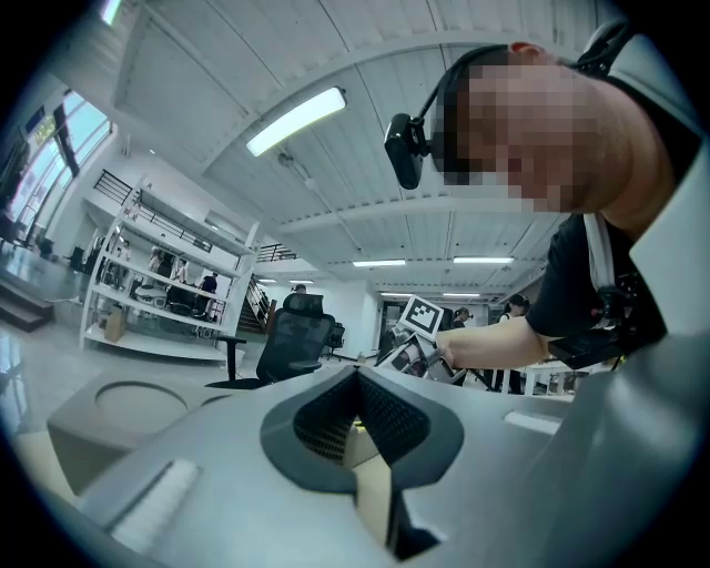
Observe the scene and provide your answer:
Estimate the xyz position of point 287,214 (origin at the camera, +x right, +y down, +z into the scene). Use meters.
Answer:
(-1.335, -1.382, 3.052)

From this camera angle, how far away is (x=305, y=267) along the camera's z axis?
16.926 ft

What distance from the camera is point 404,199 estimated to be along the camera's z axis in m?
2.310

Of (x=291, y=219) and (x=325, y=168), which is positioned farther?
(x=291, y=219)

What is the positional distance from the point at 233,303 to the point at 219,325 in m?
0.445

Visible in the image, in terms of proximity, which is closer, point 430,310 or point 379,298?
point 430,310

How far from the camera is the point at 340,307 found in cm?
538.2

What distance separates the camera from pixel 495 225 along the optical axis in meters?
2.306

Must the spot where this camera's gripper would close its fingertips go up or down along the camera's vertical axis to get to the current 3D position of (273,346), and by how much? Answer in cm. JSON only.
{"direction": "down", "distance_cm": 39.7}

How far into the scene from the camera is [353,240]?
3.584 meters

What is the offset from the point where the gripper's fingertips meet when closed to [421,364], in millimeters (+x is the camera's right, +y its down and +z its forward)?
(109, 90, 159)

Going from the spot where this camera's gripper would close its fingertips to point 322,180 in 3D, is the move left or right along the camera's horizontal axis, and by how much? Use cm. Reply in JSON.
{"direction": "left", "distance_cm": 48.7}

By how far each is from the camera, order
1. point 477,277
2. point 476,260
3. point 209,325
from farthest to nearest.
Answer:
1. point 477,277
2. point 476,260
3. point 209,325

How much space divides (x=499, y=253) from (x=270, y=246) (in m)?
7.500

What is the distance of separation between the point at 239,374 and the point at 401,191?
3530 mm

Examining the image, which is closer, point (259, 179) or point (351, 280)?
point (259, 179)

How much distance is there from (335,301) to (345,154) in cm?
436.7

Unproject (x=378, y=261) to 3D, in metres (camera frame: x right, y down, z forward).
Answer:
(0.515, -0.497, 3.581)

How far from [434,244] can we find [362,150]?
2.397 m

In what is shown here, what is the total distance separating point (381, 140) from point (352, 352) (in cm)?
494.7

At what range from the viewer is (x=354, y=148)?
164.6 centimetres

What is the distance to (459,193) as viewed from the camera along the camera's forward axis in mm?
1960

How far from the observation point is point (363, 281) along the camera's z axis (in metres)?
5.320

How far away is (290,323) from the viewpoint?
3.825ft

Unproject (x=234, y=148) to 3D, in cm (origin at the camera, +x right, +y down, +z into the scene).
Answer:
(-164.2, -185.9, 160.1)

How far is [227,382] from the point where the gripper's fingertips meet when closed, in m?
1.110

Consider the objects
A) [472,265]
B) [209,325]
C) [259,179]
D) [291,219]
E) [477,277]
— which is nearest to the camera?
[209,325]
